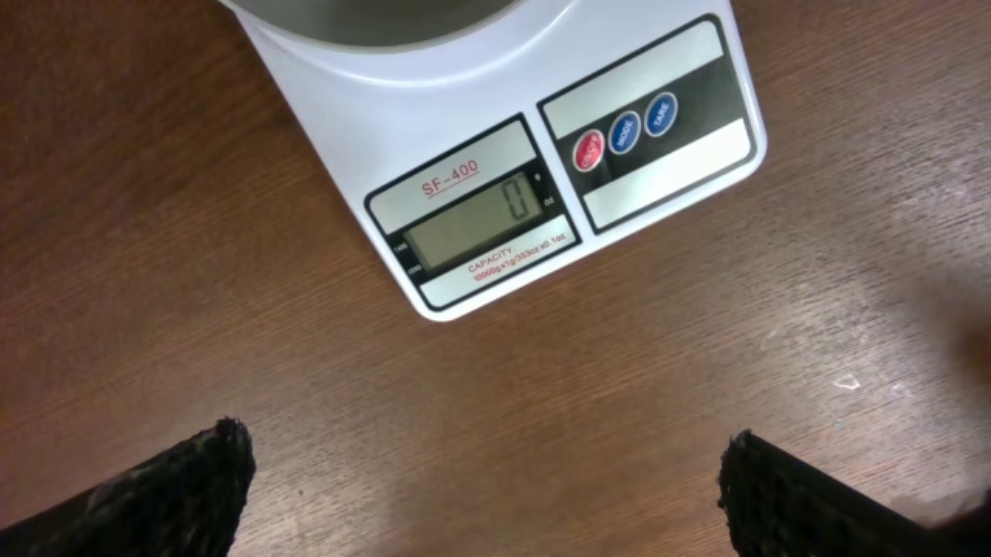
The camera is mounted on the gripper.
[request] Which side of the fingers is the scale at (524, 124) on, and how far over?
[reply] Roughly 0.4 inches right for the scale at (524, 124).
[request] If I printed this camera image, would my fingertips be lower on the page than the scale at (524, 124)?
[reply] Yes.
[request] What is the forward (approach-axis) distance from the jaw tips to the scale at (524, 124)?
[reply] 4.7 inches from the fingertips.
